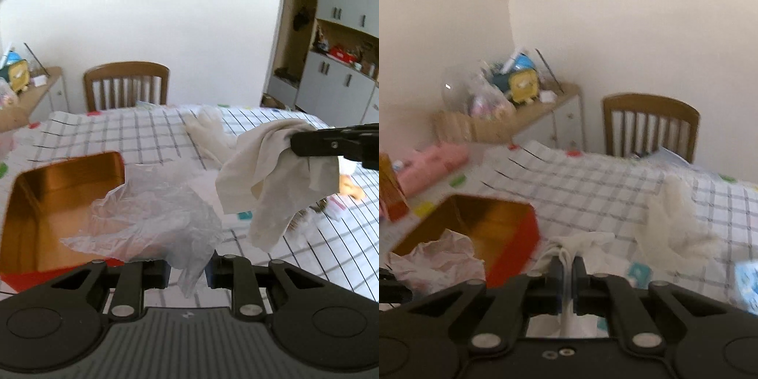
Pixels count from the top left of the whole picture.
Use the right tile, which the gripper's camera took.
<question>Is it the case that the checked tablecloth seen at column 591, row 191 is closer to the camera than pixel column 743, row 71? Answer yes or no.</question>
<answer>Yes</answer>
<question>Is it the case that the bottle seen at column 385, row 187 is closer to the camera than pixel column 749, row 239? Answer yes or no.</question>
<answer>No</answer>
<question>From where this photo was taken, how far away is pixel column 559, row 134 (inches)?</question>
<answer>Along the camera's viewing axis, pixel column 559, row 134 is 44.0in out.</answer>
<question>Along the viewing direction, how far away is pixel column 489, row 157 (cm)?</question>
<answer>The distance between the lens and pixel column 489, row 157 is 71.0cm.</answer>
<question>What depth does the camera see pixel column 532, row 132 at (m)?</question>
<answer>Pixel column 532, row 132 lies at roughly 0.922m from the camera.</answer>
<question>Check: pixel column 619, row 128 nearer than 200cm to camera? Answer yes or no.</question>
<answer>Yes</answer>
